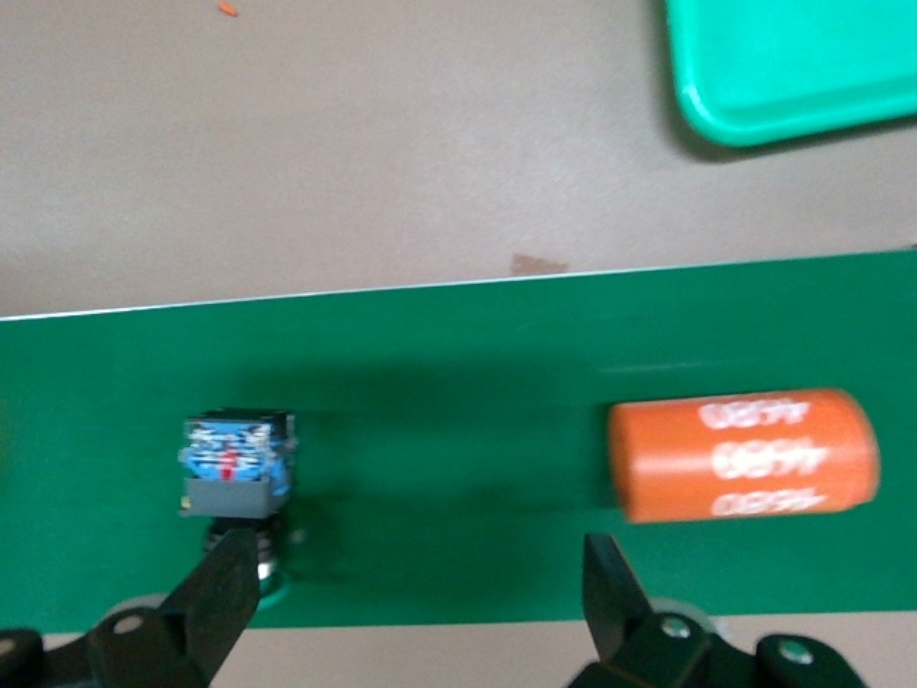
Input: What lateral correction lines the TCP up with the orange cylinder at x=771, y=452?
1: left 11.6 cm
2: right 11.6 cm
Output: 2
Input: Estimate the straight-line distance from the gripper tips to the green tray at x=768, y=70.
1: 47.4 cm
2: 27.4 cm
Output: 2
Input: Distance the end effector must still advance to come level with the orange cylinder at x=771, y=452?
1: 4.6 cm
2: 1.3 cm
3: 2.5 cm
4: 8.5 cm
Output: 3
Input: For the hand to aim right at the orange cylinder at x=771, y=452, up or down according to its camera?
1: up
2: down
Output: 1
